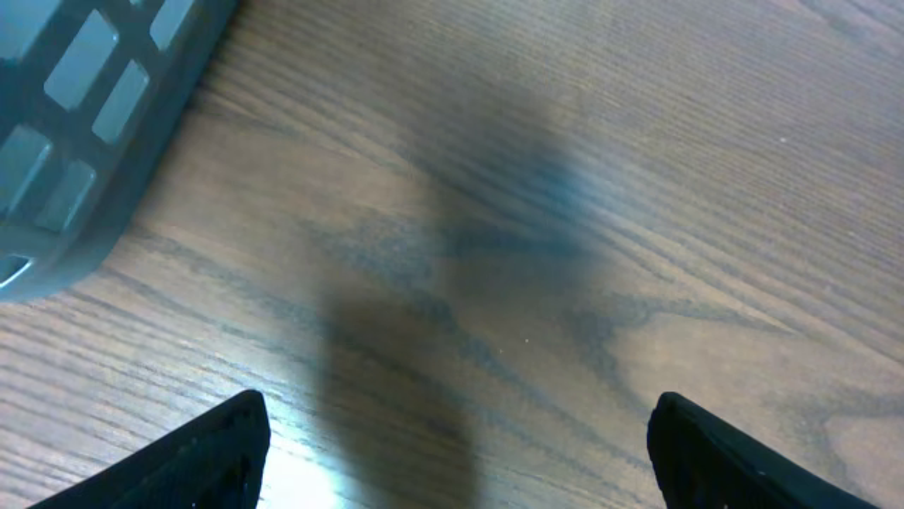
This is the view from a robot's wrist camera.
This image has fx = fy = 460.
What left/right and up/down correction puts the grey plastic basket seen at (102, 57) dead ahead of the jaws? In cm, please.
left: 10.1 and up: 6.6
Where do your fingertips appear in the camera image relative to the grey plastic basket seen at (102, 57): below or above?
below
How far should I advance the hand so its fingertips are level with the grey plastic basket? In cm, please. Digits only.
7.2
